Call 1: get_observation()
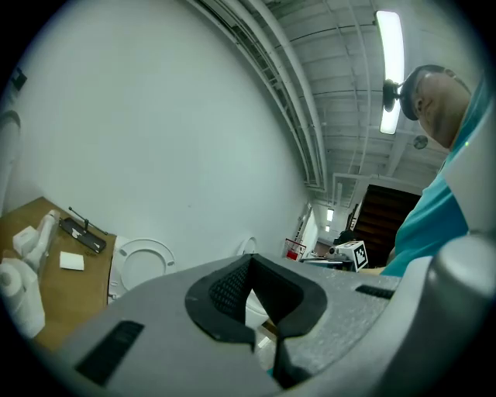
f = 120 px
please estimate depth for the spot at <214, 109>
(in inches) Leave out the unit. 31.7
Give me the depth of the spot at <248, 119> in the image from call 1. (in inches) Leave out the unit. 42.7
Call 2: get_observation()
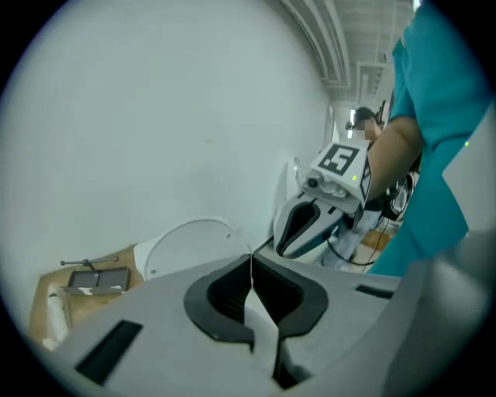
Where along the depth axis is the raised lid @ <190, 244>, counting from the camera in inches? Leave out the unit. 12.8
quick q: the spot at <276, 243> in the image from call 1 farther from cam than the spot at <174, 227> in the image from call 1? Yes
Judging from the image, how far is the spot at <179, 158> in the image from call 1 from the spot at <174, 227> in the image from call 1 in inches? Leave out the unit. 20.0
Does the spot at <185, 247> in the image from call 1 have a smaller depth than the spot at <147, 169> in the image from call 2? No
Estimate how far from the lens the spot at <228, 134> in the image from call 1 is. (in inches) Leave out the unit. 37.9
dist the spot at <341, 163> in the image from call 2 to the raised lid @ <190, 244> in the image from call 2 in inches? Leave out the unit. 16.4
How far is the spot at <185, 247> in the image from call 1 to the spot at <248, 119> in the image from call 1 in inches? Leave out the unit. 53.5
